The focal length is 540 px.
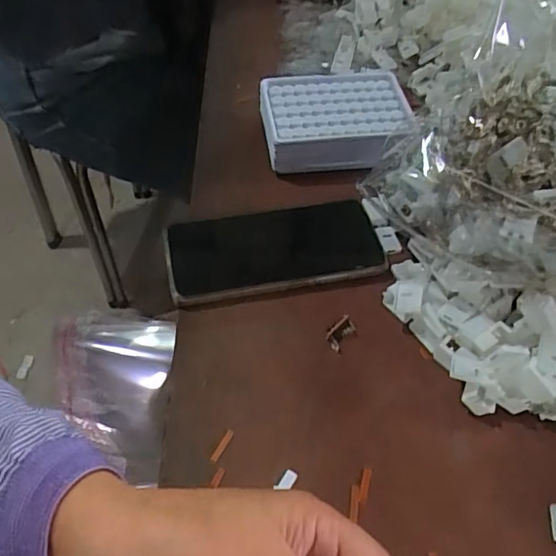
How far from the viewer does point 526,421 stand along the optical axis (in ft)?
1.16

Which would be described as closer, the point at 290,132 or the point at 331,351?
the point at 331,351

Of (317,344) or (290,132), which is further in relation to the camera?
(290,132)

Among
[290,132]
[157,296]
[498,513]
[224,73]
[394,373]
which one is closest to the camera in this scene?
[498,513]

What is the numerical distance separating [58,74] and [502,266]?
27.39 inches

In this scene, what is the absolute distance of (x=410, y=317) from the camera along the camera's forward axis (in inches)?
15.55

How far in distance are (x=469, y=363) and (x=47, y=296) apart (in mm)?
1281

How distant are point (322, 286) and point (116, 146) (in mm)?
539

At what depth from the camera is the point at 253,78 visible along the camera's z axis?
583mm

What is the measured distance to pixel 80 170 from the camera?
105.1cm

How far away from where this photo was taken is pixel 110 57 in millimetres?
821

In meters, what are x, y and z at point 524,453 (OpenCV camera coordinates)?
(0.156, 0.111, 0.342)

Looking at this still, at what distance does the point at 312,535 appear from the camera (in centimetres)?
23.7

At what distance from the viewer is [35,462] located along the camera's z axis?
0.828 feet

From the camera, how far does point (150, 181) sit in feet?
2.84

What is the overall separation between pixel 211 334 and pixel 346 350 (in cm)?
9.6

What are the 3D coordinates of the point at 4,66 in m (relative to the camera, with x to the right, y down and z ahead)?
(-0.410, -0.317, 0.810)

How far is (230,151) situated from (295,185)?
69 mm

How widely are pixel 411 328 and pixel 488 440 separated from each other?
0.303 feet

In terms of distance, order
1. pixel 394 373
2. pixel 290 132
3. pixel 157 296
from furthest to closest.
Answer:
pixel 157 296 > pixel 290 132 > pixel 394 373

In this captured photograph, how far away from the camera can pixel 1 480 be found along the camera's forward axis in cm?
25.2

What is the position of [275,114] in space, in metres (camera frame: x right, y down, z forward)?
(-0.002, -0.151, 0.498)

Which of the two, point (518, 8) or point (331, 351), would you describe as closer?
point (331, 351)
